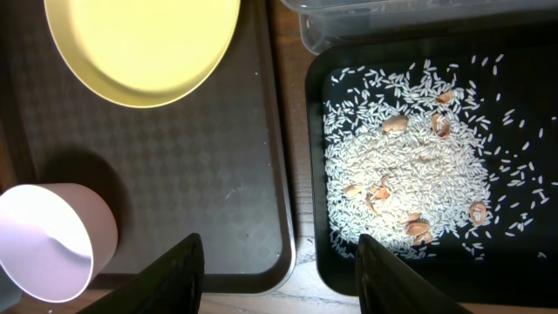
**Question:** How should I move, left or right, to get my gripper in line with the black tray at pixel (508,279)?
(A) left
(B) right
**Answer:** B

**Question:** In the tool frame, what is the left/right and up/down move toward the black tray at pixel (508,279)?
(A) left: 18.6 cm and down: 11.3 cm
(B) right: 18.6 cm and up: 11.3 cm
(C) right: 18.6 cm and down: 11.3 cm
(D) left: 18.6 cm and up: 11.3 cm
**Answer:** C

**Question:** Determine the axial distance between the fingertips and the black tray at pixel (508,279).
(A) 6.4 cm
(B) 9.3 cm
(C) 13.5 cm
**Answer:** B

